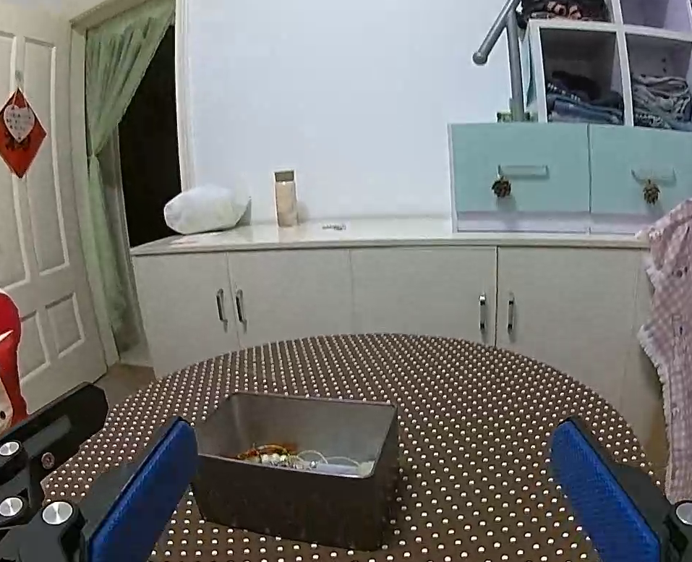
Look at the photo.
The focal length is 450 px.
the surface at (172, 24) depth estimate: 1.835 m
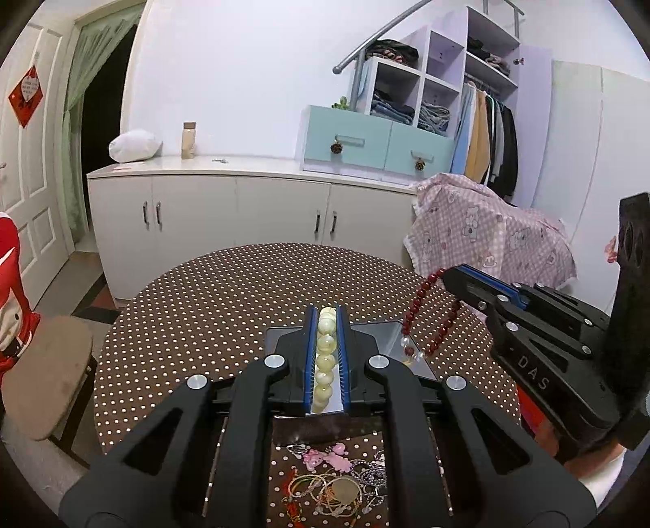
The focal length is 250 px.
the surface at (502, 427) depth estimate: 0.041 m
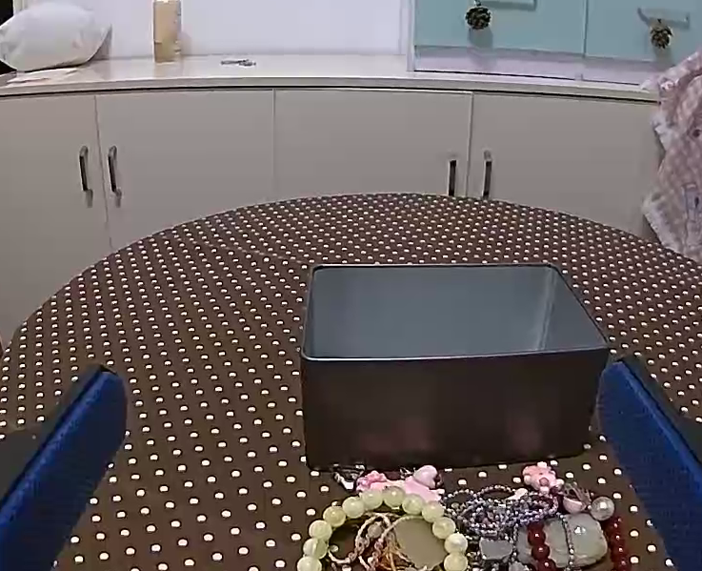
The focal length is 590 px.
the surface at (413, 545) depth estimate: 0.223 m
